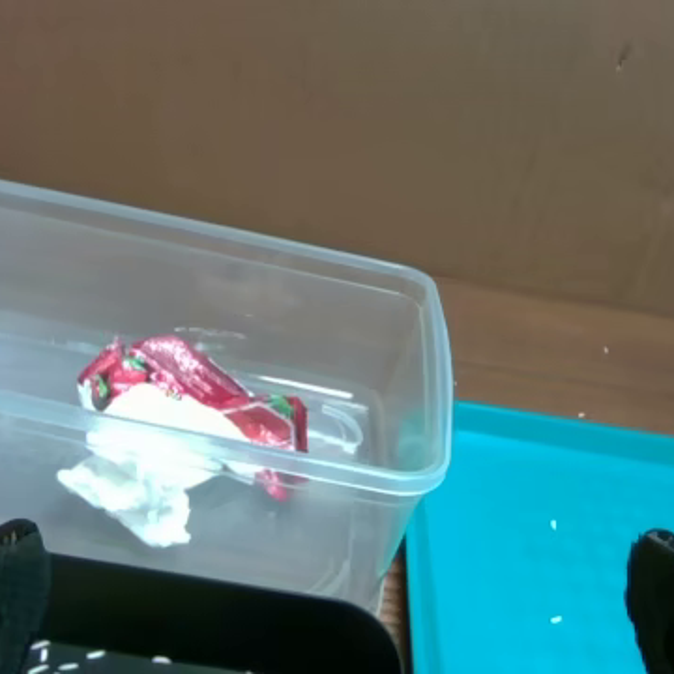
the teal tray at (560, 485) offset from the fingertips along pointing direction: 8.9 inches
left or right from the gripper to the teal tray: right
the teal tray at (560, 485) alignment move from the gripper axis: right by 5.3 inches, down by 6.8 inches
